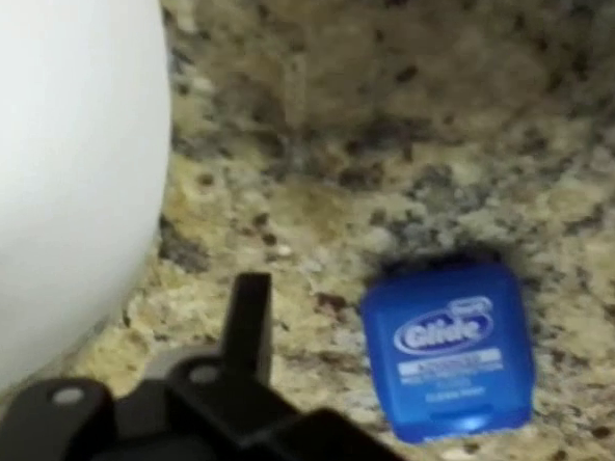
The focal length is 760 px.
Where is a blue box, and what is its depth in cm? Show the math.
Pixel: (443, 315)
Endpoints: (436, 269), (462, 434)
Size in pixels = √((462 − 436)² + (434 − 269)²) = 167 px
Actual size ≈ 4.2 cm
Distance from the camera = focal length × actual size / size in pixels = 760 × 4.2 / 167 = 19.1 cm
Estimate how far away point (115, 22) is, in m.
0.163
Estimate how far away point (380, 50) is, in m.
0.163
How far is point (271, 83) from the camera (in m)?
0.168
